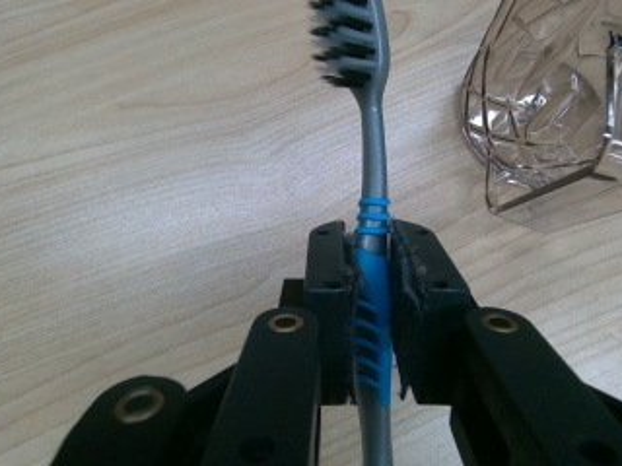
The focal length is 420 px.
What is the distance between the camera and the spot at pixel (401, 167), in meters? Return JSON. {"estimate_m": 0.182}
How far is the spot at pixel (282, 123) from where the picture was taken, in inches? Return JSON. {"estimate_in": 7.3}
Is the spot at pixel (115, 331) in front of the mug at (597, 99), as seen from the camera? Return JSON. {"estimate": false}
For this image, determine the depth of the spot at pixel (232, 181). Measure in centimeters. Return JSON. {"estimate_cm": 18.0}
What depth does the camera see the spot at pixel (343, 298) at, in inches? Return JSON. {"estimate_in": 3.1}
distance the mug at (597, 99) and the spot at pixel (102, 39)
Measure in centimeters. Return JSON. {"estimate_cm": 19.9}
